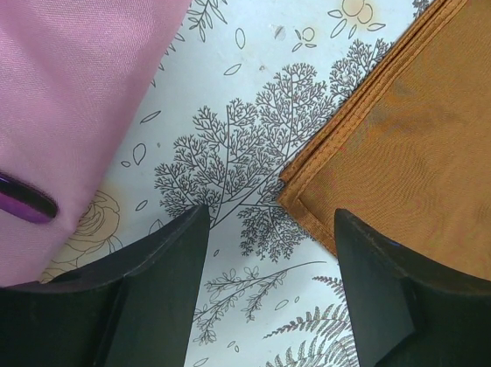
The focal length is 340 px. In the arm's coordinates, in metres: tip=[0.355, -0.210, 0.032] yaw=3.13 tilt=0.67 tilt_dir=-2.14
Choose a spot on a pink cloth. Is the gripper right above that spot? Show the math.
Pink cloth: pixel (88, 26)
Where the gripper would land: (259, 203)
Gap right in the image ~ -0.059 m
Gap up in the image ~ 0.073 m
Image right, in the arm's axes = (cos(yaw), sin(yaw)) = (cos(3.13), sin(3.13)) = (-1.000, 0.012)
Image up, in the arm's axes = (-sin(yaw), cos(yaw)) = (-0.012, -1.000)
Move = gap right * image right + gap up * image up = -0.059 * (-1.000, 0.012) + 0.073 * (-0.012, -1.000) = (0.058, -0.074) m
Goal = tip + move = (0.355, -0.210) + (0.058, -0.074) = (0.413, -0.284) m
Length of the move = sqrt(0.058**2 + (-0.074)**2) = 0.094 m
Lined up (within 0.02 m)? 0.094 >= 0.02, so no
